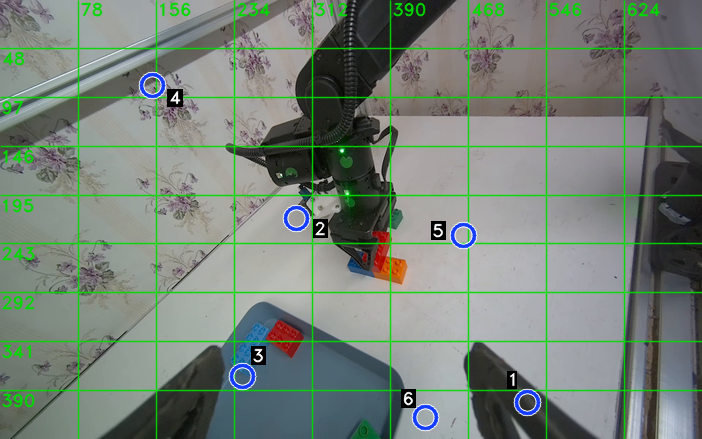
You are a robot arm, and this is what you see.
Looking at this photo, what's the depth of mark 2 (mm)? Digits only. 602
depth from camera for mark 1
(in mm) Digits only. 66
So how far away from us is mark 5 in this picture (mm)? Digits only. 419
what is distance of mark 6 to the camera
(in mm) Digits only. 275
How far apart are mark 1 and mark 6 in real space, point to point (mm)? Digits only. 269
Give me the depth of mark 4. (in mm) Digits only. 513
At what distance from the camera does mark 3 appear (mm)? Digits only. 376
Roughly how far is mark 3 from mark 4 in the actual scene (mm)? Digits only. 561
